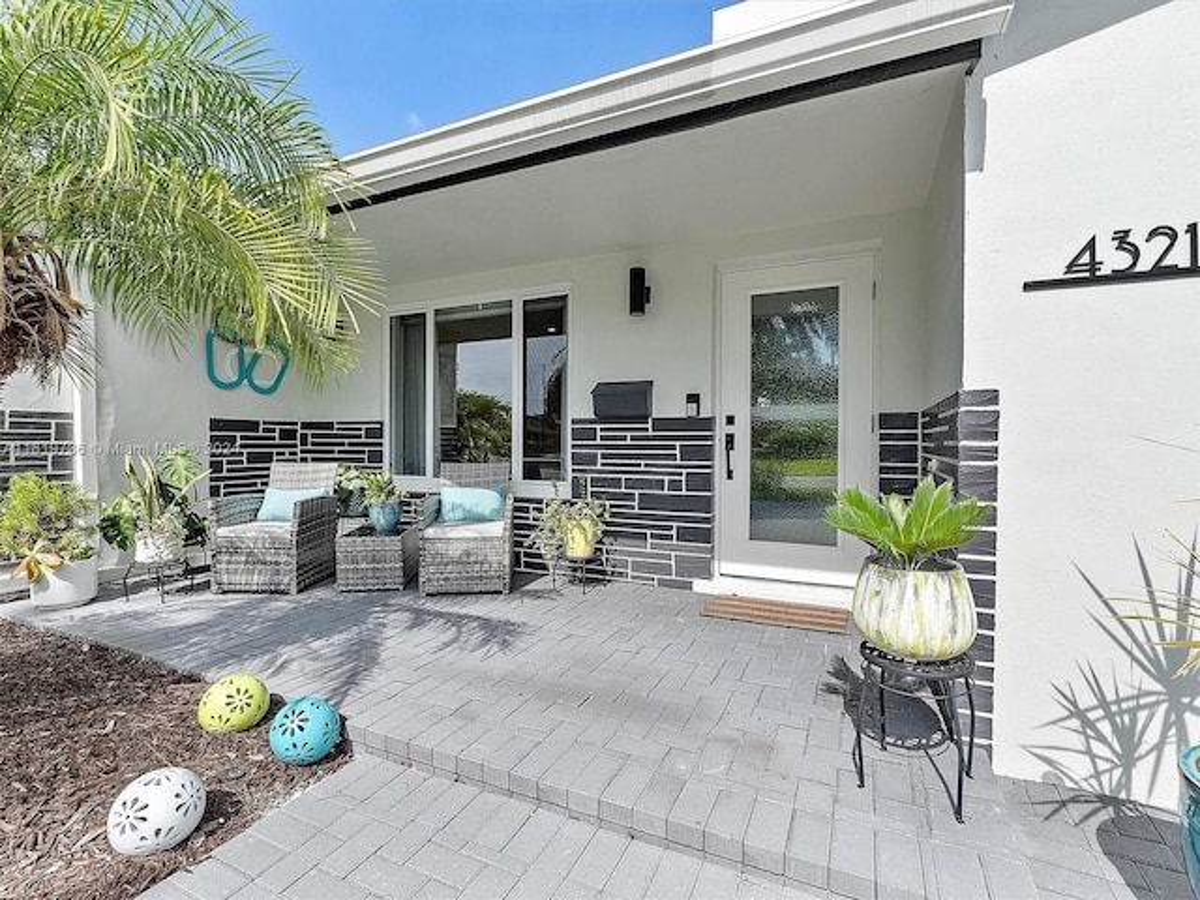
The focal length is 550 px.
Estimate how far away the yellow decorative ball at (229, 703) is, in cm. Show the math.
Edge pixels: (198, 704), (270, 703)
Real size ~ 29.4 cm
Size in the image = sqrt((270 - 198)**2 + (704 - 703)**2) = 72 px
Depth = focal length * real size / size in the image = 550 * 29.4 / 72 = 224.6 cm
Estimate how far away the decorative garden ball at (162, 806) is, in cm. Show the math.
Edge pixels: (108, 811), (204, 811)
Real size ~ 28.7 cm
Size in the image = 204 - 108 = 96 px
Depth = focal length * real size / size in the image = 550 * 28.7 / 96 = 164.4 cm
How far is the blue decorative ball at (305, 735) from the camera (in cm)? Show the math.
Edge pixels: (268, 732), (342, 732)
Real size ~ 27.4 cm
Size in the image = 342 - 268 = 74 px
Depth = focal length * real size / size in the image = 550 * 27.4 / 74 = 203.6 cm
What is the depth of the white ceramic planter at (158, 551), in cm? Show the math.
Edge pixels: (134, 551), (183, 546)
Real size ~ 33.5 cm
Size in the image = sqrt((183 - 134)**2 + (551 - 546)**2) = 49 px
Depth = focal length * real size / size in the image = 550 * 33.5 / 49 = 376.0 cm
